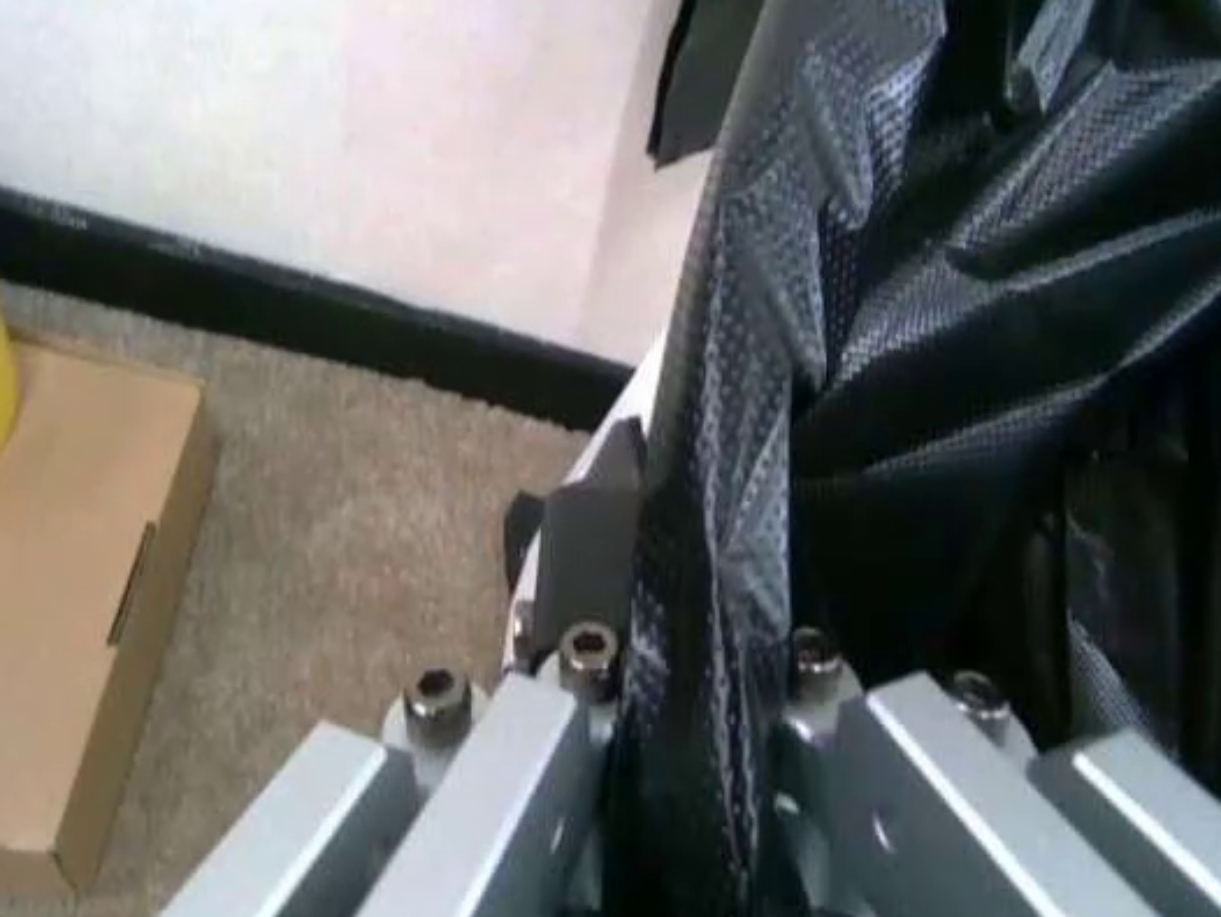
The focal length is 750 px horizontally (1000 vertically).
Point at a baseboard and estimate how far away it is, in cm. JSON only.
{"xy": [47, 244], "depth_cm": 43.2}
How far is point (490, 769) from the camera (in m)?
0.076
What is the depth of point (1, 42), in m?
0.360
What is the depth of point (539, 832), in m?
0.075
